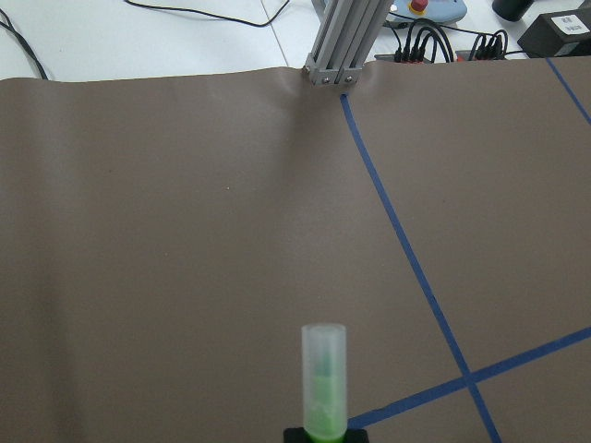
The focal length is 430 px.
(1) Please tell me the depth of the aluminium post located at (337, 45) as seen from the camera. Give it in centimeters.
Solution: 48.9 cm.
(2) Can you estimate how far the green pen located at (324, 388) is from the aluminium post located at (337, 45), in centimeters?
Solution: 42.9 cm.
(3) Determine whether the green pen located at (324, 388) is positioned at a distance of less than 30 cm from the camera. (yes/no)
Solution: Yes.
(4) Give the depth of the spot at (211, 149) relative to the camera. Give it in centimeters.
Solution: 45.8 cm.
